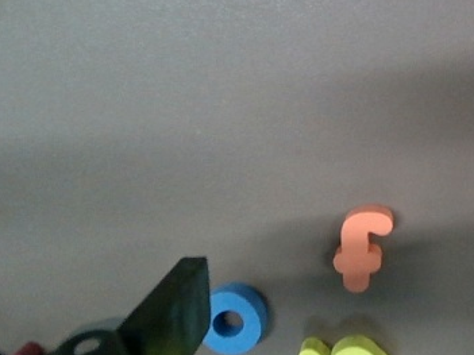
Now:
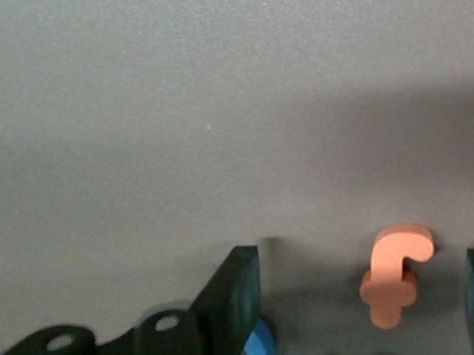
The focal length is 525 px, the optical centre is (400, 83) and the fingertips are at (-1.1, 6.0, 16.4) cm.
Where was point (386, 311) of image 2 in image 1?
[357, 277]
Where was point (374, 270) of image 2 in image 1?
[344, 244]
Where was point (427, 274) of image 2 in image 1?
[390, 245]
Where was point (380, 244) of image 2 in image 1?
[347, 223]
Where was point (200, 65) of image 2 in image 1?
[189, 79]
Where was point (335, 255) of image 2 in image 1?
[312, 232]
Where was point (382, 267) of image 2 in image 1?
[351, 242]
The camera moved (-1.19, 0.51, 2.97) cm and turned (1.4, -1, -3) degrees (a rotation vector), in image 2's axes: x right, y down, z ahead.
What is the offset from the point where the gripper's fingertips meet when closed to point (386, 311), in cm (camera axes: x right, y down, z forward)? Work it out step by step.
In image 1: (357, 277)
Lens distortion: small
With the camera's turn undone = (357, 277) rotated by (-1.4, 1, 3) degrees = (355, 289)
Disparity in x = 355 - 386 = -31 px
Pixels from centre = 355 - 400 = -45 px
Depth = (focal length * move right - pixels from centre * move ahead) / disparity = (525 * (-1.19) - (-45) * 2.97) / (-31) = (-624.75 - (-133.65)) / (-31) = -491.1 / (-31) = 15.8 cm
Right of the camera = (x - centre x) * depth / focal length = (386 - 400) * 15.8 / 525 = -0.4 cm
Down from the camera = (y - centre y) * depth / focal length = (311 - 83) * 15.8 / 525 = 6.9 cm
From the fingertips = (right, down, depth) - fingertips = (-0.4, 6.9, 15.8) - (-1.1, 6.0, 16.4) = (0.7, 0.9, -0.6) cm
Would the fingertips close on that exact spot? yes
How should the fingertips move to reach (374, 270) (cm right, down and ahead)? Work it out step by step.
In image 1: (344, 244)
Lens distortion: small
With the camera's turn undone = (344, 244) rotated by (-1.4, 1, 3) degrees = (344, 255)
Disparity in x = 344 - 374 = -30 px
Pixels from centre = 344 - 400 = -56 px
Depth = (focal length * move right - pixels from centre * move ahead) / disparity = (525 * (-1.19) - (-56) * 2.97) / (-30) = (-624.75 - (-166.32)) / (-30) = -458.43 / (-30) = 15.3 cm
Right of the camera = (x - centre x) * depth / focal length = (374 - 400) * 15.3 / 525 = -0.8 cm
Down from the camera = (y - centre y) * depth / focal length = (270 - 83) * 15.3 / 525 = 5.4 cm
From the fingertips = (right, down, depth) - fingertips = (-0.8, 5.4, 15.3) - (-1.1, 6.0, 16.4) = (0.3, -0.6, -1.1) cm
Would the fingertips close on that exact spot? yes
